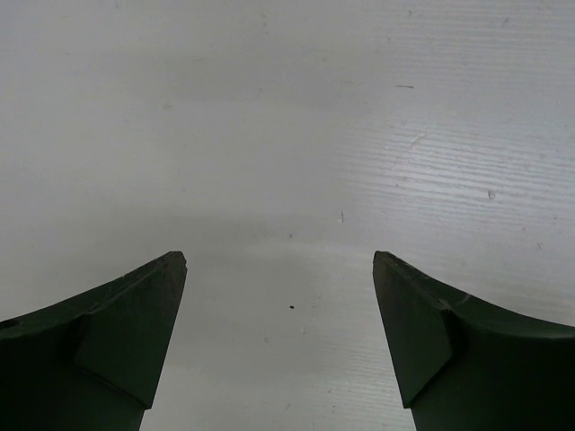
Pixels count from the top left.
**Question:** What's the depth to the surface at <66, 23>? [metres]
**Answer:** 0.234 m

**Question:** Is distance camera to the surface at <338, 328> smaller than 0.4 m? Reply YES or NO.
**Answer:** YES

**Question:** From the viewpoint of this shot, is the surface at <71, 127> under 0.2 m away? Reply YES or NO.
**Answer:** NO

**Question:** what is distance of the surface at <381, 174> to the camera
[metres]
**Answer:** 0.214 m

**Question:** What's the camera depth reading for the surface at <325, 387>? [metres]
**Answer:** 0.221 m

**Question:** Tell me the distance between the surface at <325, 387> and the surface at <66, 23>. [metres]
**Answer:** 0.295 m

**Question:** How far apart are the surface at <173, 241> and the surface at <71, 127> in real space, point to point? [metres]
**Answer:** 0.105 m

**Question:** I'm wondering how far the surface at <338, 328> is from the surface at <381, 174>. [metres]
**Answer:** 0.099 m

